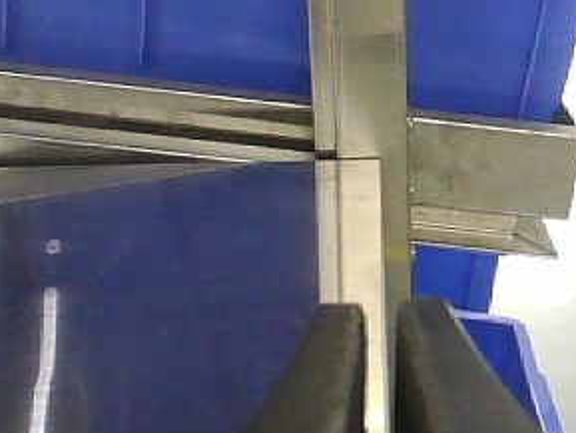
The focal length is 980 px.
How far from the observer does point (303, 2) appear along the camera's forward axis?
0.719 metres

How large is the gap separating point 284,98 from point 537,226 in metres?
0.223

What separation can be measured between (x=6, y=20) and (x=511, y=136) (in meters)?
0.384

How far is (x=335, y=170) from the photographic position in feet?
2.118

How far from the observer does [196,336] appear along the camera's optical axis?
465 mm

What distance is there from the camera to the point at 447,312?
112 mm

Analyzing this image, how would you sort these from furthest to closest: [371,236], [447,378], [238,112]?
[238,112] > [371,236] > [447,378]

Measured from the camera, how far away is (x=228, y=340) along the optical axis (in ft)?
1.511

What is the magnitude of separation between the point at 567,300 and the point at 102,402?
5.655 feet

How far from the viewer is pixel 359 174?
2.084 feet

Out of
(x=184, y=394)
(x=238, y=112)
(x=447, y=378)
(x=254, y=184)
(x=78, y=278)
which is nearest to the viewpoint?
(x=447, y=378)

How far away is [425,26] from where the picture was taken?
71.7cm

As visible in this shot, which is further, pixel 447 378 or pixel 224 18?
pixel 224 18

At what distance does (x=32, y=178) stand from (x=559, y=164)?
0.368 metres

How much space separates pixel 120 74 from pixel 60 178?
0.125 m

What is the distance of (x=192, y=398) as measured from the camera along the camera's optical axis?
1.387 feet

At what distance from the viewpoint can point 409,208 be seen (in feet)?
2.256

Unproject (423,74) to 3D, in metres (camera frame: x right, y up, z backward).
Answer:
(0.102, 0.107, -0.732)

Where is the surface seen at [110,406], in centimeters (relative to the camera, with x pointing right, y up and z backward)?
(-7.2, -7.7, -42.2)

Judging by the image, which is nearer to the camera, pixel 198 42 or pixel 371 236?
pixel 371 236

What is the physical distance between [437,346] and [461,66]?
0.650 metres

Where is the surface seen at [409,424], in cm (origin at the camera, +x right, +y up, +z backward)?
(1.2, -2.0, -9.6)

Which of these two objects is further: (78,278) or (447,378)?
(78,278)
